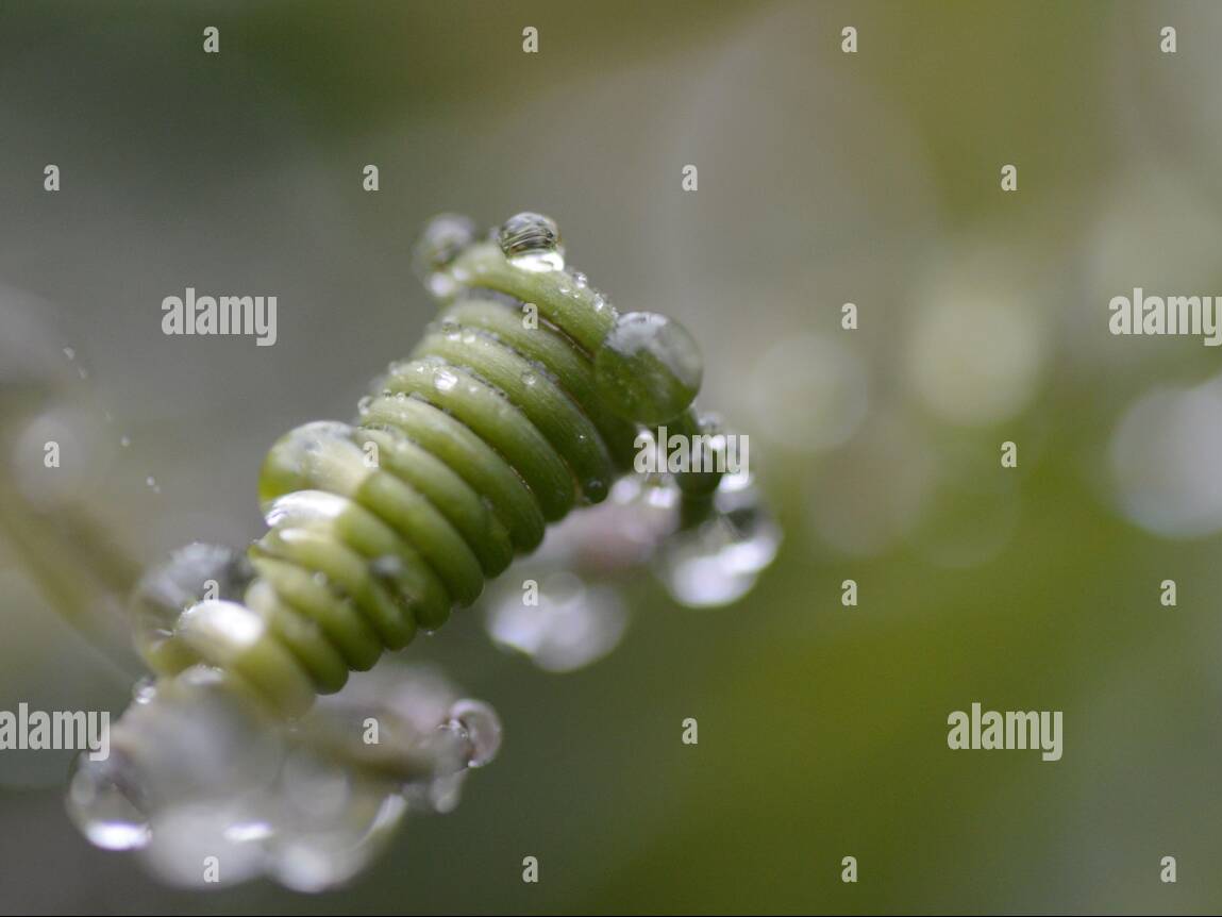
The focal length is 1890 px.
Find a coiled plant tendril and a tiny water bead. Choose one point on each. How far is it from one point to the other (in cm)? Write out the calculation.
Coiled plant tendril: pixel (401, 534), depth ≈ 3.1 cm
Tiny water bead: pixel (649, 368), depth ≈ 3.1 cm
Gap in the image plane ≈ 0.5 cm
Depth gap = 3.1 - 3.1 = 0.0 cm
Straight-line distance = sqrt(gap in the image plane^2 + depth gap^2) = sqrt(0.5^2 + 0.0^2) = 0.5 cm
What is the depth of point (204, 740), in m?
0.031
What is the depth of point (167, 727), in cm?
3.1
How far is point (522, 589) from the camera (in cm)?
4.7
